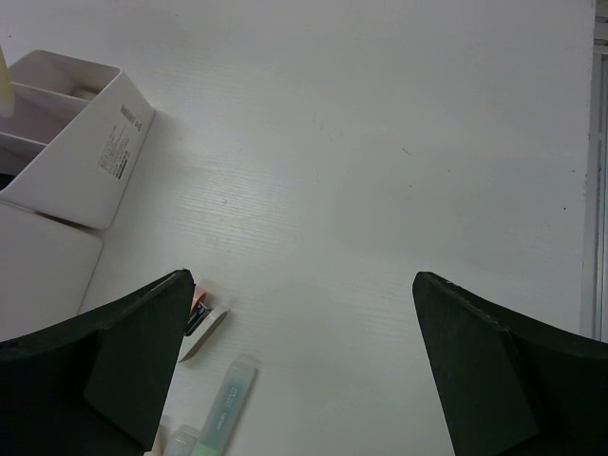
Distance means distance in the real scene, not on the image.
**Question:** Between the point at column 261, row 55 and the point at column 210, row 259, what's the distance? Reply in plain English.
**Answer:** About 9 inches apart.

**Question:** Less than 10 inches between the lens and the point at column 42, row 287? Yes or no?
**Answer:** No.

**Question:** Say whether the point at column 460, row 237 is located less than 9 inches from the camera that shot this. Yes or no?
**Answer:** No.

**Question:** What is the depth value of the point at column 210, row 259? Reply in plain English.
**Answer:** Maybe 14 inches.

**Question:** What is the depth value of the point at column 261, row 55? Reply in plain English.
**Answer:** Estimated at 16 inches.

